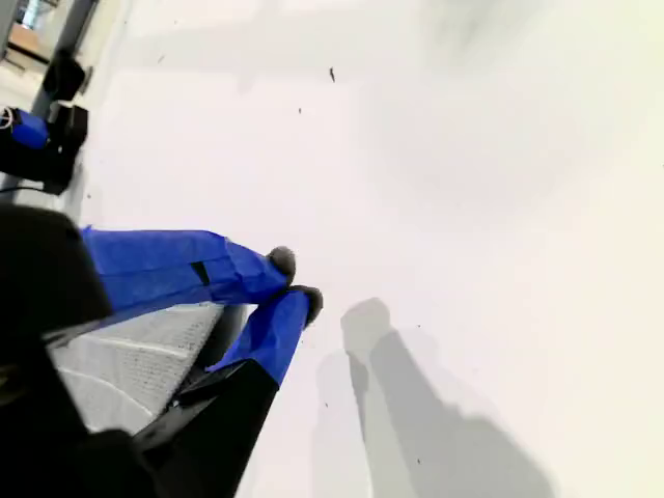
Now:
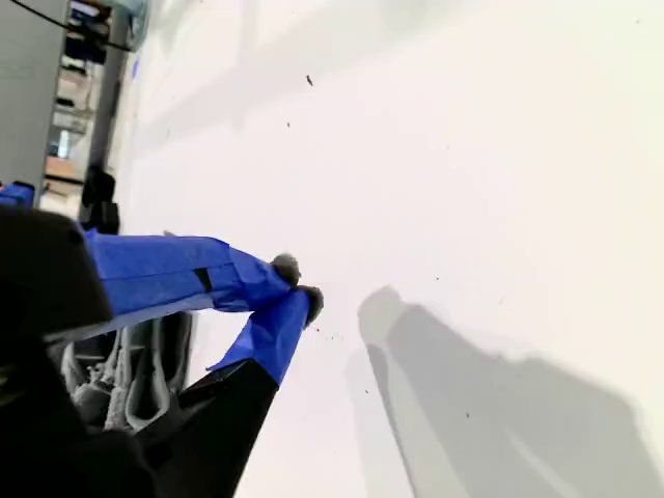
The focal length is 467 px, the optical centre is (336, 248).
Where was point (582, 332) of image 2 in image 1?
[540, 408]
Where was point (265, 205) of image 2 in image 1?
[261, 183]
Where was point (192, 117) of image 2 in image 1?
[192, 54]
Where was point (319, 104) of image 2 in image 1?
[338, 102]
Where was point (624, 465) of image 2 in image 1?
out of view
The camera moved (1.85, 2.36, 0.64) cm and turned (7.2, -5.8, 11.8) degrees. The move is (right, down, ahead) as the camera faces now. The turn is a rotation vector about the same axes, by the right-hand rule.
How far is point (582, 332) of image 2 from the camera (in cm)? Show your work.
Same point in image 1: (540, 408)
Lens distortion: small
Corrected for the turn = (540, 408) rotated by (-7.2, 5.8, -11.8) degrees = (649, 432)
Parallax in y = 432 - 332 = 100 px
Pixels from centre = 432 - 248 = 184 px
Depth = (focal length × move down - pixels from centre × move ahead) / parallax = (467 × 2.36 - 184 × 0.64) / 100 = (1102.12 - 117.76) / 100 = 984.36 / 100 = 9.8 cm
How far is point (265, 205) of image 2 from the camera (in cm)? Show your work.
Same point in image 1: (261, 183)
Lens distortion: small
Corrected for the turn = (261, 183) rotated by (-7.2, 5.8, -11.8) degrees = (304, 254)
Parallax in y = 254 - 205 = 49 px
Pixels from centre = 254 - 248 = 6 px
Depth = (focal length × move down - pixels from centre × move ahead) / parallax = (467 × 2.36 - 6 × 0.64) / 49 = (1102.12 - 3.84) / 49 = 1098.28 / 49 = 22.4 cm
